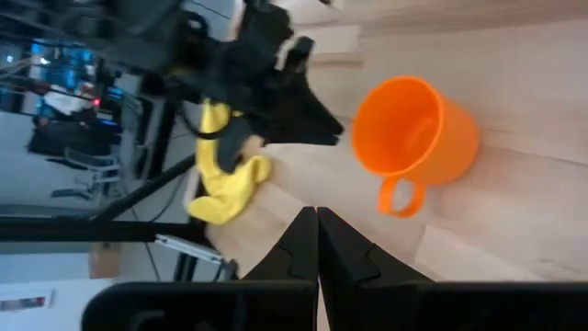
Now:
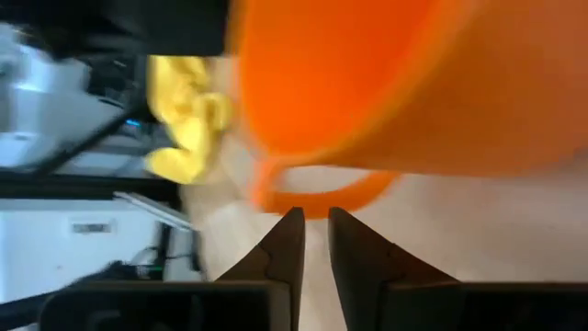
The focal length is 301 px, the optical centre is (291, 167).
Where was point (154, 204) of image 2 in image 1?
[189, 243]
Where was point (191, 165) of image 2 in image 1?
[228, 208]
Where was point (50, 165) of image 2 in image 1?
[107, 214]
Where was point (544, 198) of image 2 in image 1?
[452, 192]
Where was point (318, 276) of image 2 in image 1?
hidden
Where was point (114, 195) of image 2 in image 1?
[156, 237]
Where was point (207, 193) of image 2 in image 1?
[240, 229]
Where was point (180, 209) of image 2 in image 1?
[210, 245]
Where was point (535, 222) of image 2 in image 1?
[450, 201]
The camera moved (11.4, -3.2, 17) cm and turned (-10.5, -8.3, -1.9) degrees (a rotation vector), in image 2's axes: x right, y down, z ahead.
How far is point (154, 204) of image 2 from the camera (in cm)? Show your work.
In image 1: (189, 243)
Lens distortion: small
With the camera's turn undone = (189, 243) rotated by (10.5, 8.3, 1.9) degrees = (236, 182)
Disparity in x = 236 - 154 = 82 px
Pixels from centre = 236 - 291 = -55 px
Depth = (focal length * move right - pixels from centre * move ahead) / disparity = (301 * 11.4 - (-55) * 17) / 82 = (3431.4 - (-935)) / 82 = 4366.4 / 82 = 53.2 cm
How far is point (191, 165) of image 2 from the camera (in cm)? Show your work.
In image 1: (228, 208)
Lens distortion: small
With the camera's turn undone = (228, 208) rotated by (10.5, 8.3, 1.9) degrees = (273, 151)
Disparity in x = 273 - 191 = 82 px
Pixels from centre = 273 - 291 = -18 px
Depth = (focal length * move right - pixels from centre * move ahead) / disparity = (301 * 11.4 - (-18) * 17) / 82 = (3431.4 - (-306)) / 82 = 3737.4 / 82 = 45.6 cm
